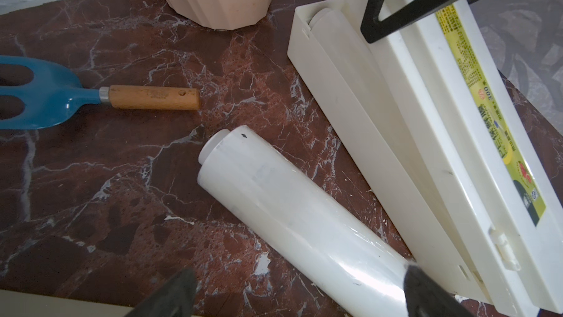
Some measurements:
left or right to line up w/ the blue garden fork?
left
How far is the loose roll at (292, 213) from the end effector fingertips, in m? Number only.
0.079
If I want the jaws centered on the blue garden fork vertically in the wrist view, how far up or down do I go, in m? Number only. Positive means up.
+0.049
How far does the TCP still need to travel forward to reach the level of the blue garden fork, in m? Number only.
0.137
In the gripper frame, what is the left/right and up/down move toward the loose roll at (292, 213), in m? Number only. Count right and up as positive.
-0.005, -0.027
